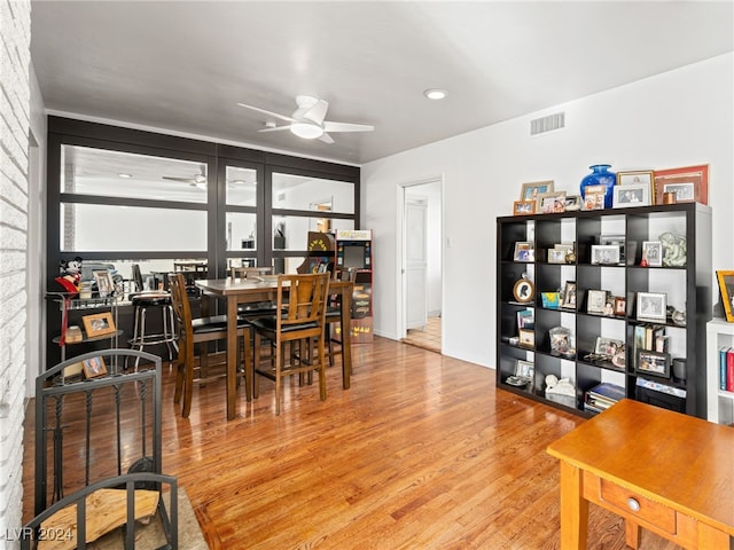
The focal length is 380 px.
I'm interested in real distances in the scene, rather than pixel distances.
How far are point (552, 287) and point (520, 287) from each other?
26cm

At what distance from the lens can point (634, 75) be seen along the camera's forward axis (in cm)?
281

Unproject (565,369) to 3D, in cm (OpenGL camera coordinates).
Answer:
(172, -82, -330)

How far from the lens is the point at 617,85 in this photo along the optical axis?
2.99 m

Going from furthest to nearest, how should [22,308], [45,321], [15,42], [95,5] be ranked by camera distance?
[45,321] → [95,5] → [22,308] → [15,42]

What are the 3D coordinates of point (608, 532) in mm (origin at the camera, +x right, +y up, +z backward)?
(1062, -1133, -1675)

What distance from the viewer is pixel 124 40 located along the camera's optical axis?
240 cm

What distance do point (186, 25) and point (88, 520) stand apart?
8.16ft

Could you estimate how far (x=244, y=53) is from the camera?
254 centimetres

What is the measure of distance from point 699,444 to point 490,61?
2462mm

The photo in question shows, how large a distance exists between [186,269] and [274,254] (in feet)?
3.53

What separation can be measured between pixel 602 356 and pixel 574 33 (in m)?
2.25

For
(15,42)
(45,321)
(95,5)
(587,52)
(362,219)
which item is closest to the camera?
(15,42)

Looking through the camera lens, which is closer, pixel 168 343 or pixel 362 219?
pixel 168 343

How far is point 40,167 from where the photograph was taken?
3.24 m

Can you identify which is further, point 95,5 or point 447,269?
point 447,269

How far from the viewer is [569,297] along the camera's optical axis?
3.04 m

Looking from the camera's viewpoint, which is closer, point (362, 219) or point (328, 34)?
point (328, 34)

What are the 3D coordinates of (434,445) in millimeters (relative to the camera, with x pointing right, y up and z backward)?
(425, -1078, -2410)

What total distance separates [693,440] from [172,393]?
3.49 metres

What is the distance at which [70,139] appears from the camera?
3.65 meters

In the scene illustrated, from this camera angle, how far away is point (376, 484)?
6.61 ft

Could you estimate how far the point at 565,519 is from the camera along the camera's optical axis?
1362mm
